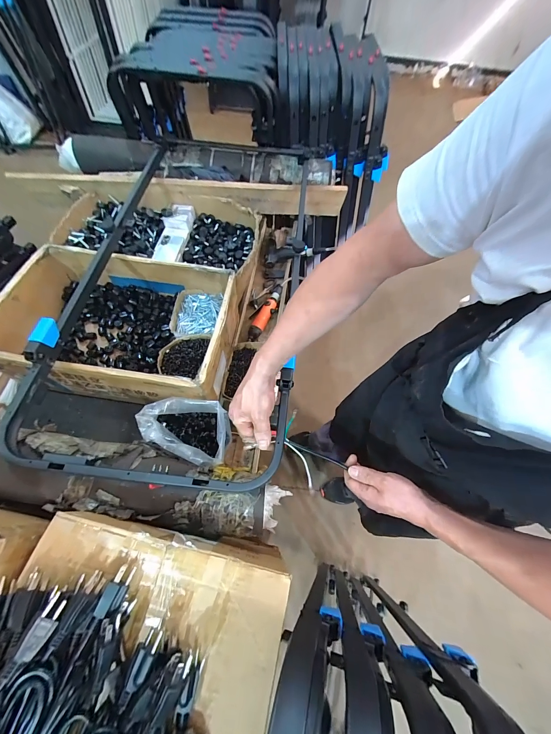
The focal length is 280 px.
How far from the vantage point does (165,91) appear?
1.143m

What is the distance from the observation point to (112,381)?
61.3cm

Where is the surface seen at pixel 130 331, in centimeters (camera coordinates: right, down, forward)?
(-42.6, -10.3, 83.2)

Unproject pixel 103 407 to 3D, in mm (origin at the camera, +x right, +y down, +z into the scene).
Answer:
(-457, 107, 750)

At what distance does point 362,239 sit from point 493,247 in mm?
173

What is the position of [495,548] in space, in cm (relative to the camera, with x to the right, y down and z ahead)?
(29.7, 24.6, 38.3)

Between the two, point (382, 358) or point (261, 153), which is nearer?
point (261, 153)

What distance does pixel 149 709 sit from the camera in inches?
11.26

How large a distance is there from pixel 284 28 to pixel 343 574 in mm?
2165

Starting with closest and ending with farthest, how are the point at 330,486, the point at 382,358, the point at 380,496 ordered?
the point at 380,496 < the point at 330,486 < the point at 382,358

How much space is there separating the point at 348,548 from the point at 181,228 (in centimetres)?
142.2

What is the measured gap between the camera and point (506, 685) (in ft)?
3.356

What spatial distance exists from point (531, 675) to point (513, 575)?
4.139 feet

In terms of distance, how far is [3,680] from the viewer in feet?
0.914

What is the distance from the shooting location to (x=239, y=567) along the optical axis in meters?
0.375

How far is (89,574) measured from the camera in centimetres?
36.4

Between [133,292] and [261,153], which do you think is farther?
[261,153]

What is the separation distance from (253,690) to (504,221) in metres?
0.542

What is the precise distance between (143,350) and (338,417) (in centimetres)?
69.5

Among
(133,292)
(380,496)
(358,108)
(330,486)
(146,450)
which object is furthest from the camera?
(330,486)

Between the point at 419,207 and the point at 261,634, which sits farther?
the point at 261,634

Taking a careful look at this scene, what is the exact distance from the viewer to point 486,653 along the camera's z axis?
1.063 m

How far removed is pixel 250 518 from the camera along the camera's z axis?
472 mm
